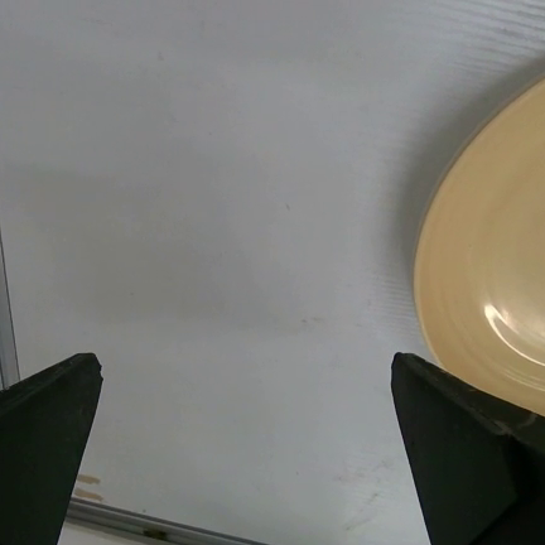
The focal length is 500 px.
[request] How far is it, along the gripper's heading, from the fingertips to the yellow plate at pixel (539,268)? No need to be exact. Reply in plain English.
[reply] Measured along the approach axis, the fingertips are short of the yellow plate at pixel (539,268) by 9 cm.
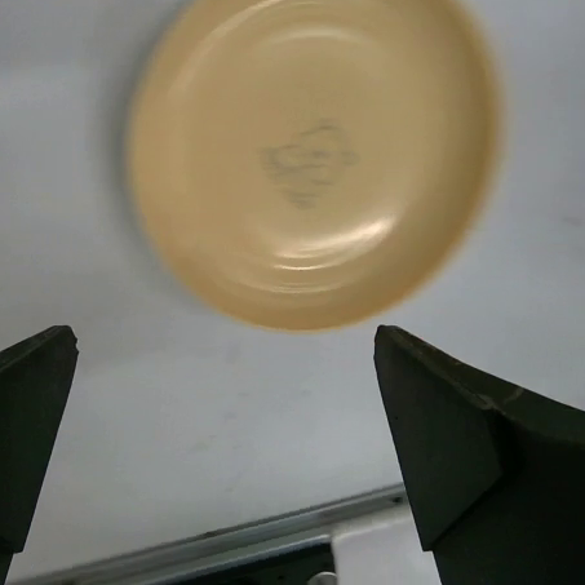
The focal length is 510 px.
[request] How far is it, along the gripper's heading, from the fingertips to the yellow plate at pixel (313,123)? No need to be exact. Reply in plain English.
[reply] Measured along the approach axis, the fingertips are short of the yellow plate at pixel (313,123) by 15 cm.
